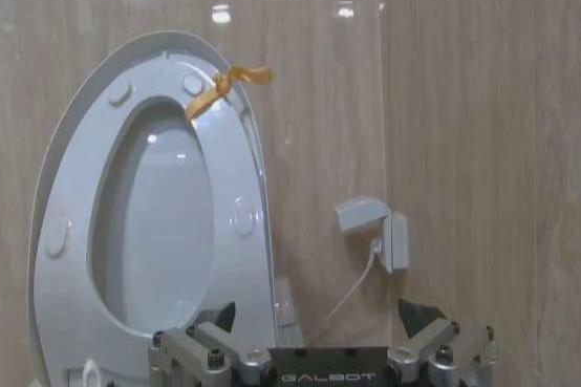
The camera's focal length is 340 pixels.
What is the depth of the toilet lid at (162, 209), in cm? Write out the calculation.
True size ≈ 38.2 cm
Opposite edges: (32, 218), (265, 202)
Size in pixels = √((265 − 32)² + (218 − 202)²) = 234 px
Distance from the camera = focal length × true size / size in pixels = 340 × 38.2 / 234 = 55.5 cm
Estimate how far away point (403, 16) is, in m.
0.759
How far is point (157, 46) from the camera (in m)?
0.633
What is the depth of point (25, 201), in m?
0.825
